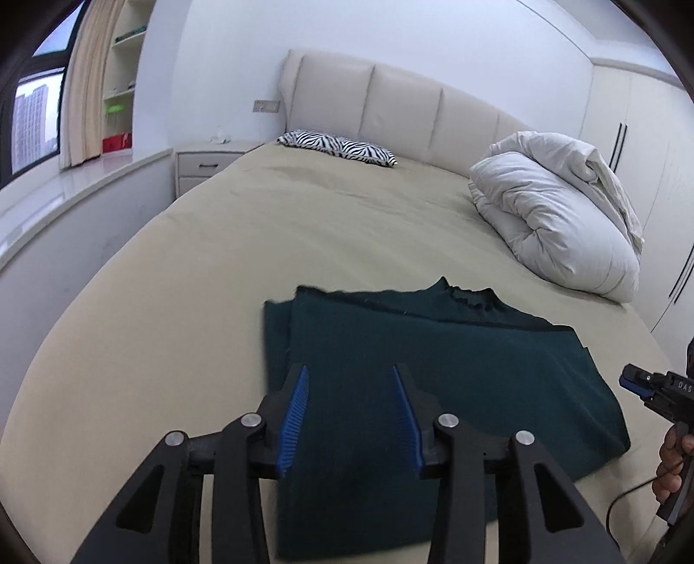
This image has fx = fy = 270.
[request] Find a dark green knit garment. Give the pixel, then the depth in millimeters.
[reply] (454, 368), 246 mm
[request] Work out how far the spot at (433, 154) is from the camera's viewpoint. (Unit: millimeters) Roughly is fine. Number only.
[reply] 1385
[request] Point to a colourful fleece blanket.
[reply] Not in this picture
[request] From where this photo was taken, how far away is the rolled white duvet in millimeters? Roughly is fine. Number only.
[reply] 450
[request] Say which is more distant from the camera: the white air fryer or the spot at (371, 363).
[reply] No white air fryer in this image
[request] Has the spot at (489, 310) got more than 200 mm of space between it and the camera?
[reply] Yes
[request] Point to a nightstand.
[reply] (207, 164)
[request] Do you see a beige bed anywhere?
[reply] Yes
